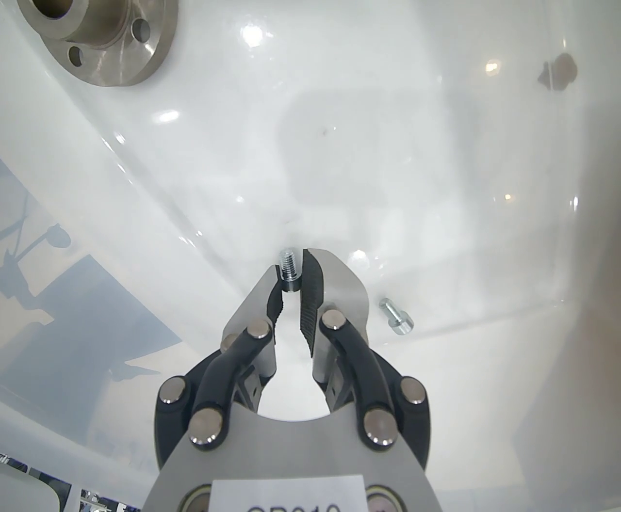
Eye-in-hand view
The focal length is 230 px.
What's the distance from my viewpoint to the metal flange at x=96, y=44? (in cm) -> 7.4 centimetres
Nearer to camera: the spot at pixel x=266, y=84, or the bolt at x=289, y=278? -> the spot at pixel x=266, y=84
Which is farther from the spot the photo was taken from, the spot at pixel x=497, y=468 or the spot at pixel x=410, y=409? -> the spot at pixel x=497, y=468
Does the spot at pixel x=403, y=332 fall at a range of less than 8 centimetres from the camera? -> nope
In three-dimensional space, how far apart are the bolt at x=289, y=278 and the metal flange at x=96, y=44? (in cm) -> 12.2 centimetres
